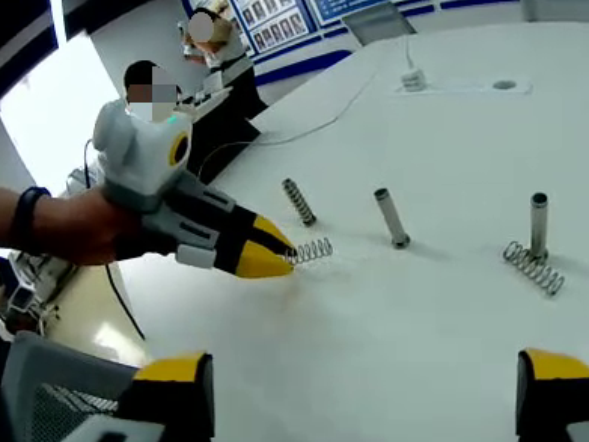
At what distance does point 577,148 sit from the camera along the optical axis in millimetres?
223

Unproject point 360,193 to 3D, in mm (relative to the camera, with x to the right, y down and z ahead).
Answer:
(75, -31, 355)

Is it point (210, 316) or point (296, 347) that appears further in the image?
point (210, 316)

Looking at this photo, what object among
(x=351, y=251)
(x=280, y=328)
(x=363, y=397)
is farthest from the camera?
(x=351, y=251)

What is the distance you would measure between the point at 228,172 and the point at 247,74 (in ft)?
6.949

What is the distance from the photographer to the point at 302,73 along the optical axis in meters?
3.277

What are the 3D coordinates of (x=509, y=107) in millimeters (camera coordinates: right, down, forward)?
(285, -156, 337)

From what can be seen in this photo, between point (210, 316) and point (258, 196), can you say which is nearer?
point (210, 316)

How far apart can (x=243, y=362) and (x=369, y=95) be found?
552mm

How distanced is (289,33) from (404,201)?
3.284 m

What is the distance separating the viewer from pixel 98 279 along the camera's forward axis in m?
2.915

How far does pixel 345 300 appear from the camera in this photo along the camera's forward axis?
0.251 m

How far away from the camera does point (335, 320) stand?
242 millimetres

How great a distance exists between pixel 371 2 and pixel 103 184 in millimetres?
2642

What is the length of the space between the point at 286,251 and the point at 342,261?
5.2 cm

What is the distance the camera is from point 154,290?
0.428m

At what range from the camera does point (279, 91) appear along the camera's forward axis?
3779mm

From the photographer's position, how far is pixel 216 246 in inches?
9.72

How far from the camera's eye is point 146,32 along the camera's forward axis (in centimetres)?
366.1

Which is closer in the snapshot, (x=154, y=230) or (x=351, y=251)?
(x=154, y=230)

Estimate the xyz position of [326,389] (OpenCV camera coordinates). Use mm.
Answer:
(17, 118, 199)

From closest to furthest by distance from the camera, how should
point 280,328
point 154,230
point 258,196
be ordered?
point 154,230
point 280,328
point 258,196

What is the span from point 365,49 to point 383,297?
1.118 metres
